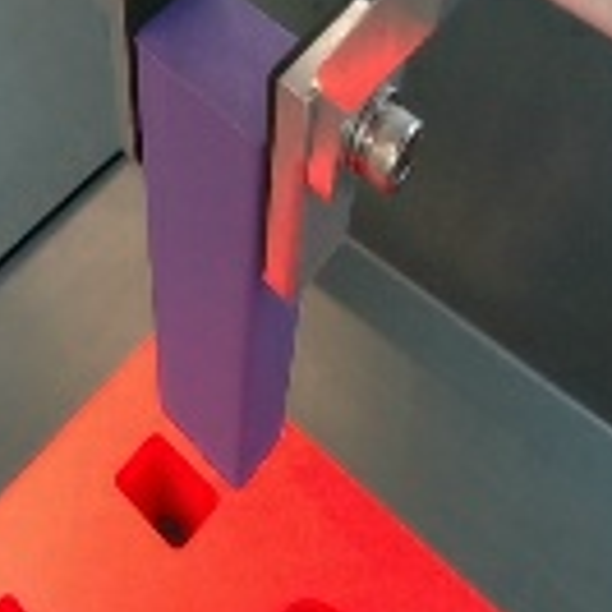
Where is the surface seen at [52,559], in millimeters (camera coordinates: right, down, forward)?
(-90, 68, 244)

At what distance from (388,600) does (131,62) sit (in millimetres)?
171

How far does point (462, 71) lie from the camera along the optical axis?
0.343 metres

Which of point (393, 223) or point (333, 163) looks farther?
point (393, 223)

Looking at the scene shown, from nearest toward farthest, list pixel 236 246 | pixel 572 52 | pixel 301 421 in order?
pixel 236 246, pixel 572 52, pixel 301 421

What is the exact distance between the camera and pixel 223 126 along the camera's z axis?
0.125 metres

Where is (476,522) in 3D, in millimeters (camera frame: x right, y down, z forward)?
(72, 70, 323)

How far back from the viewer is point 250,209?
131mm

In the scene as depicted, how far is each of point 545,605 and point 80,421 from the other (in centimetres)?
19.6

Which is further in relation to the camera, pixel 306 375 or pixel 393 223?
pixel 393 223

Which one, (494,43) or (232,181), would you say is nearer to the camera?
(232,181)

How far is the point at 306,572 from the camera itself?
251mm

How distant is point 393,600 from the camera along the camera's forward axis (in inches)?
9.82

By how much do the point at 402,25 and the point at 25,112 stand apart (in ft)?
1.114

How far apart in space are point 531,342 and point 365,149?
0.892 feet

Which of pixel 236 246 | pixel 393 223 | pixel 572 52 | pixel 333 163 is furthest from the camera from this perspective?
pixel 393 223

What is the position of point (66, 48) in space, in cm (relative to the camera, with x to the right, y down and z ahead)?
(-14.2, -11.6, 41.4)

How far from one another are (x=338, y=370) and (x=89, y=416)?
0.131m

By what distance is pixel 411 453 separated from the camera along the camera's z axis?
0.338 metres

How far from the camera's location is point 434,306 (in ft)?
1.263

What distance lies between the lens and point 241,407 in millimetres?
173

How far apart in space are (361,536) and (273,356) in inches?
4.20

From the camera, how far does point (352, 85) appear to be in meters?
0.110
